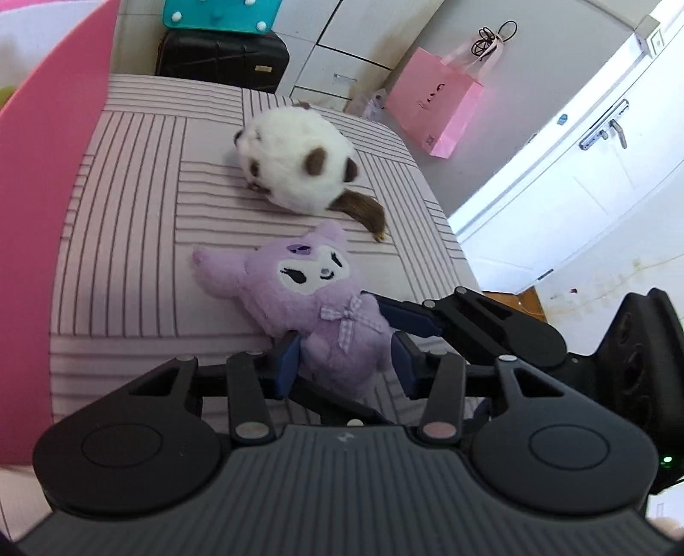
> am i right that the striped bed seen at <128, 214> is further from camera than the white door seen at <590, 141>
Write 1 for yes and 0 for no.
0
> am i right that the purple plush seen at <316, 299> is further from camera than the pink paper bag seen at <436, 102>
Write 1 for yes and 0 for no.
0
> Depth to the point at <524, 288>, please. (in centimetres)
Looks like 158.5 centimetres.
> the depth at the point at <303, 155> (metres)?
It's about 0.190 metres away.
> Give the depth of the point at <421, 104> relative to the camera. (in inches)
The camera is 34.4 inches from the point at <421, 104>.
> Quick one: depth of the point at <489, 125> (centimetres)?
75.6 centimetres from the camera.
